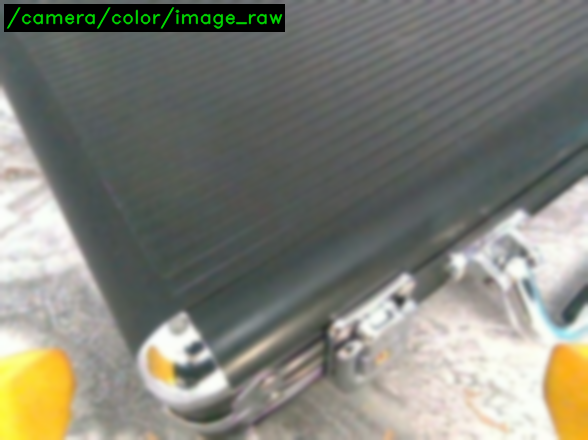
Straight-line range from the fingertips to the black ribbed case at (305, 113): 7.3 cm.
